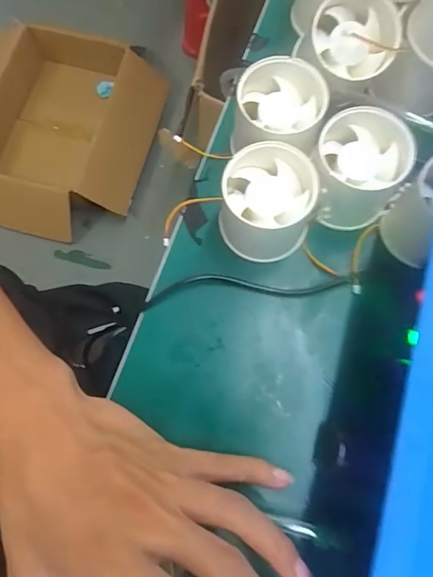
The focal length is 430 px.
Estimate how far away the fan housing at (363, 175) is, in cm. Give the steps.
Endpoints: (360, 106), (360, 229)
Real span ≈ 7.3 cm
Span in the image = 229 − 106 = 123 px
Distance = focal length × real span / span in the image = 430 × 7.3 / 123 = 25.5 cm
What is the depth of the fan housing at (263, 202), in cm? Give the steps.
Endpoints: (269, 141), (269, 262)
Real span ≈ 7.2 cm
Span in the image = 262 − 141 = 121 px
Distance = focal length × real span / span in the image = 430 × 7.2 / 121 = 25.6 cm
